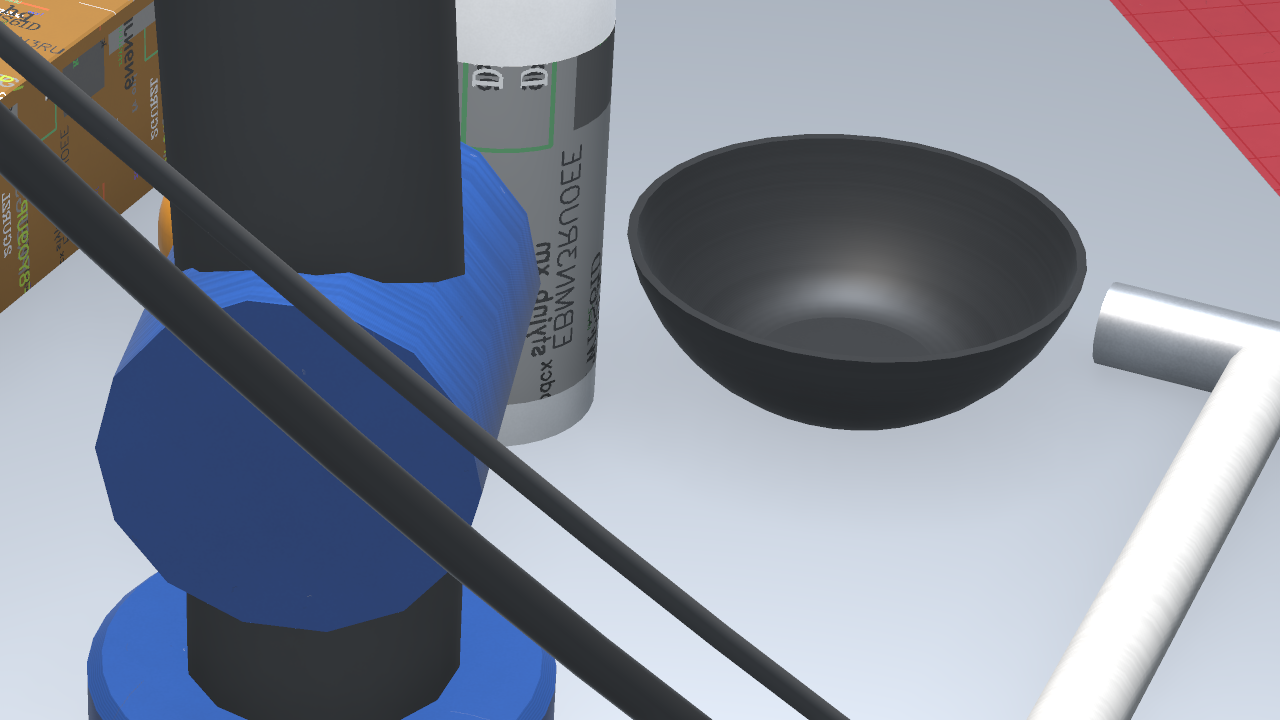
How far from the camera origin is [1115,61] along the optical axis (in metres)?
1.428

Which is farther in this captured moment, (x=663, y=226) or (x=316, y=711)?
(x=663, y=226)

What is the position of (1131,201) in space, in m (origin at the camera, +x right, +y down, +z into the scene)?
(0.169, -0.054, 1.337)

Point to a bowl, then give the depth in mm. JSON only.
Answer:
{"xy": [854, 275], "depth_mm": 1261}

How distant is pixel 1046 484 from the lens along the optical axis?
1.180 metres

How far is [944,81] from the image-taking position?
140.7 centimetres

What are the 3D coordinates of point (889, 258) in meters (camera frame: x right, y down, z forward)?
(0.081, -0.033, 1.262)

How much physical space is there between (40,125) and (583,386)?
0.632 ft

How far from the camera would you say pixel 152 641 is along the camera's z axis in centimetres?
102.7

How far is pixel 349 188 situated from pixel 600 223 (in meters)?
0.259

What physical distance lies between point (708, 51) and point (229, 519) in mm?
510

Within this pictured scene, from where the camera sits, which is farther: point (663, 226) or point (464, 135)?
point (663, 226)

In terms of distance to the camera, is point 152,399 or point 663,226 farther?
point 663,226

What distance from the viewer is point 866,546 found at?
1.146 meters

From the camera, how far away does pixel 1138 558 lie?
110.4cm

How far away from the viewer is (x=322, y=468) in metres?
0.935

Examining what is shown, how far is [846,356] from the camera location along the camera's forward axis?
1145 millimetres
